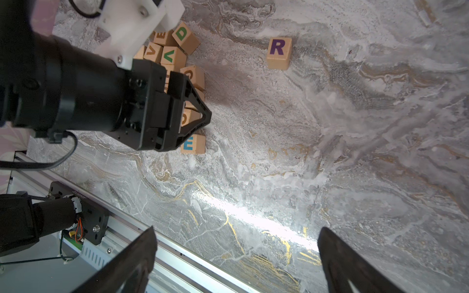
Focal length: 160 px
**Question:** to point at the letter block near column 279, row 50 how must the gripper move in left right and up down
Report lengths in cm.
**Answer:** right 5.9 centimeters, then up 9.4 centimeters

**Question:** would 9 centimeters of forward travel leave the gripper short of the letter block near column 279, row 50
**Answer:** yep

